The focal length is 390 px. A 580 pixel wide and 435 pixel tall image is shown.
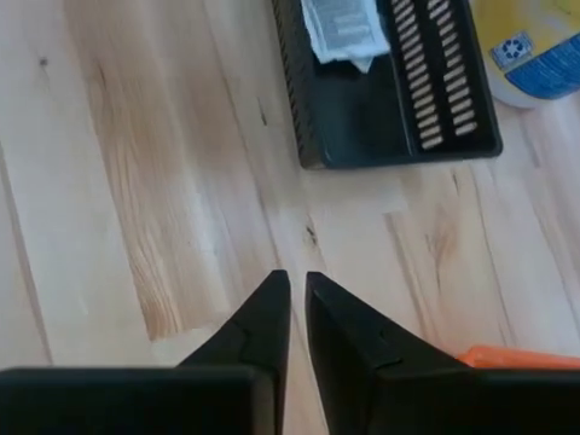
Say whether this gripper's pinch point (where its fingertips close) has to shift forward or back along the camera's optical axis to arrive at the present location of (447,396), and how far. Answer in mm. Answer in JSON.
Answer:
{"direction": "back", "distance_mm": 68}

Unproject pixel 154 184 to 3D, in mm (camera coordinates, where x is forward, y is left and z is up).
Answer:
(202, 72, 17)

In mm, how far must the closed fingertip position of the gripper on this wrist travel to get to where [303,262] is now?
118

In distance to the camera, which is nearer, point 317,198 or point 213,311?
point 213,311

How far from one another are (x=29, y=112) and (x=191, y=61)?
0.090m

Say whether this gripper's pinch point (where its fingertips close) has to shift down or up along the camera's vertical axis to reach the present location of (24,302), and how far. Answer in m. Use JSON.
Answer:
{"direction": "down", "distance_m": 0.020}

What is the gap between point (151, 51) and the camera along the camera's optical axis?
213mm

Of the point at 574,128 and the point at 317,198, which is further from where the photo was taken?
the point at 574,128

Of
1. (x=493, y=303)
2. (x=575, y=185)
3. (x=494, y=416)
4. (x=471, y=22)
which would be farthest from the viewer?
(x=575, y=185)

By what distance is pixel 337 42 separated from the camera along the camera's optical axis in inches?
9.78

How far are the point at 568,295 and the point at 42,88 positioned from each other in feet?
1.209

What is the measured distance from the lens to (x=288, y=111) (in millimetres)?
239

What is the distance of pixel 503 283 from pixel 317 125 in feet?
0.599

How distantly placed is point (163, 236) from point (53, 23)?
0.412 ft

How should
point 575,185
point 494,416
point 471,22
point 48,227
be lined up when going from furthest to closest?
1. point 575,185
2. point 471,22
3. point 48,227
4. point 494,416

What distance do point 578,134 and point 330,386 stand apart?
356 millimetres

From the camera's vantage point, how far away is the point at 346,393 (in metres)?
0.073

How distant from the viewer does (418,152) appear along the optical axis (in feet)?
0.869

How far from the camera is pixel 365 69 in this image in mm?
262

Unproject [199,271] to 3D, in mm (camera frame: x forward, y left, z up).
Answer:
(204, 48, -28)

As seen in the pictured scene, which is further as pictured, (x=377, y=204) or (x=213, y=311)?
(x=377, y=204)

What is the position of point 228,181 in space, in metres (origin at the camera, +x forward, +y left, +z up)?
(0.218, 0.034, 0.020)

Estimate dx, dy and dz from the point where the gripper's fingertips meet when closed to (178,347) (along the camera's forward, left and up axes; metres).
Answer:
(0.084, 0.059, -0.046)

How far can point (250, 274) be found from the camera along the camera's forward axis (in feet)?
0.701

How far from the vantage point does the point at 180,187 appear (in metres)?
0.207

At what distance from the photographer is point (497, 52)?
27.8 cm

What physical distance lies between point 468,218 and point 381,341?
23.7 centimetres
